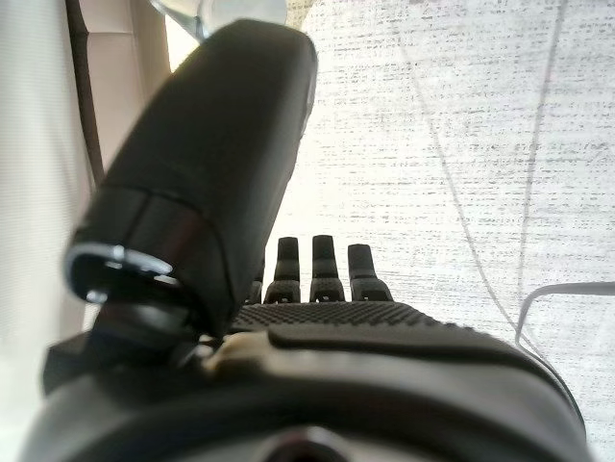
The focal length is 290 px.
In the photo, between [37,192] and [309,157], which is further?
[309,157]

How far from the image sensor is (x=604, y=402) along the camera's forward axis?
24.47 inches

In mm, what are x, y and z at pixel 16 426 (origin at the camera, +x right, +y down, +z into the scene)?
(-463, 343, 496)

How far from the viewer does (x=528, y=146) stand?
491 millimetres

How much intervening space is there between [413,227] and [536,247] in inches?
8.63

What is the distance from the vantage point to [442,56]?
47.3 cm

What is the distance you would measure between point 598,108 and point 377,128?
1.104ft

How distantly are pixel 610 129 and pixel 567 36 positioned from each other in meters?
0.165

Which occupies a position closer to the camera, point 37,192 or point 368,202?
point 37,192

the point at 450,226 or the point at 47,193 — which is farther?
the point at 450,226

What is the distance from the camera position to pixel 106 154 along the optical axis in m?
0.434

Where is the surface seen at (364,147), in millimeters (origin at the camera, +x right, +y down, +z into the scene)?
(153, -154, 550)

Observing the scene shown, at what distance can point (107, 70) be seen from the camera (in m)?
0.401

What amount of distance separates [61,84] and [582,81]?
74.7cm

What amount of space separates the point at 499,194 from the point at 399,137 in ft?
0.679

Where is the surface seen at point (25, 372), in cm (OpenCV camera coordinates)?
(-41.1, 22.7, 46.1)

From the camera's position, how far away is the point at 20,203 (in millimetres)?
378

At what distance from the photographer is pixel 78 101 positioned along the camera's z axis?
38.8 cm

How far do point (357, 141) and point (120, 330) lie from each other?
55.2cm

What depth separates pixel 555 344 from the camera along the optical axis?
59.9 cm

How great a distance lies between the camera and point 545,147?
0.485m
